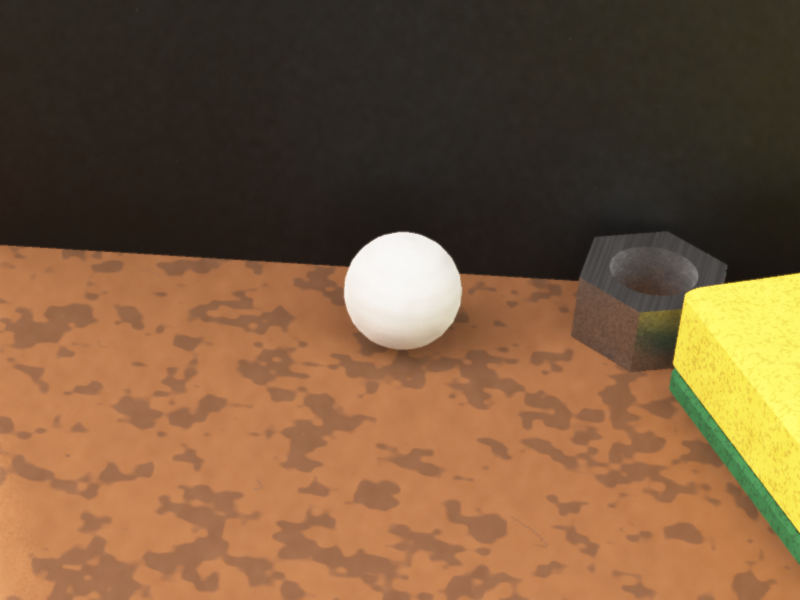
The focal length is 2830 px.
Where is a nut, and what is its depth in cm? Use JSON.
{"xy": [639, 296], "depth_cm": 65.3}
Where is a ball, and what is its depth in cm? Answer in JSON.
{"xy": [402, 291], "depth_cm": 63.8}
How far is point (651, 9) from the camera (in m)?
0.646
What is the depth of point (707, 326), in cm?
62.8
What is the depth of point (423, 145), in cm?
66.5
